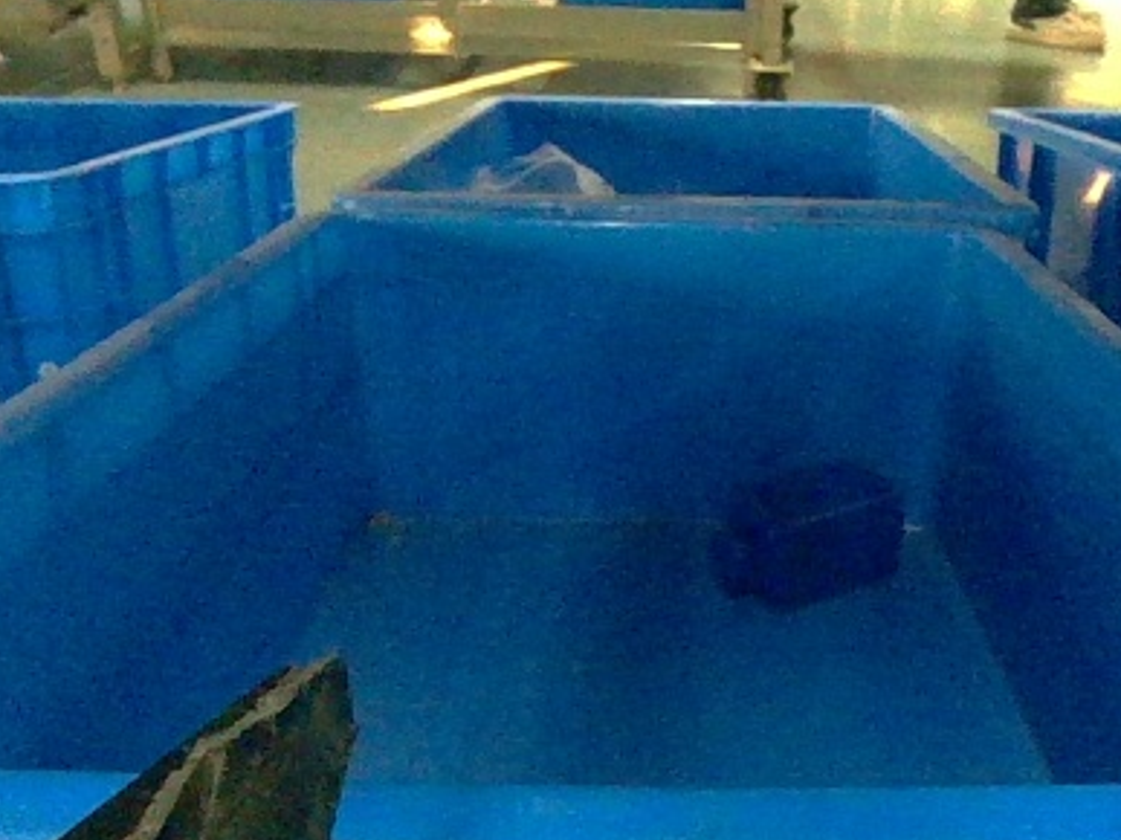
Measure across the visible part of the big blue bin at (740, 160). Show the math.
Real span ~ 35.0 cm
Edges: (420, 143), (984, 173)
Apparent span = sqrt((984 - 420)**2 + (173 - 143)**2) = 565 px
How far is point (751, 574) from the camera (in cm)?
52.3
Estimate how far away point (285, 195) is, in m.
0.971
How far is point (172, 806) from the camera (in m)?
0.078
